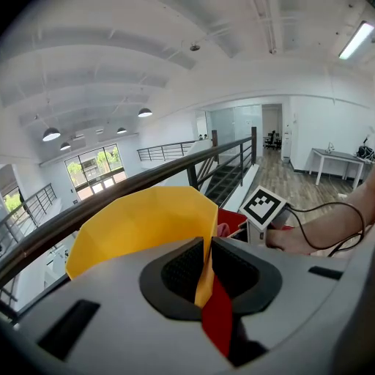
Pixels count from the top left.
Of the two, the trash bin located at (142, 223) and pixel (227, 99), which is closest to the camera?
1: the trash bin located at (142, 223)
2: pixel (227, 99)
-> 1
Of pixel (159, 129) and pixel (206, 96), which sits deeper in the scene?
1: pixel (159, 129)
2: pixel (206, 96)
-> 1
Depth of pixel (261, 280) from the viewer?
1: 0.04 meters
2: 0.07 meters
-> 1
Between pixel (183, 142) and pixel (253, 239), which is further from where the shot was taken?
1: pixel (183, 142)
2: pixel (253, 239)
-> 1
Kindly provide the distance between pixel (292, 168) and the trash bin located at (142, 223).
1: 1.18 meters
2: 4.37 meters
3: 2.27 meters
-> 2
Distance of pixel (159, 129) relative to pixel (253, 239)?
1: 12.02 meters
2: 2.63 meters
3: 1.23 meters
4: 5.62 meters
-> 4
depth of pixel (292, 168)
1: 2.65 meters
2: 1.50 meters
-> 1
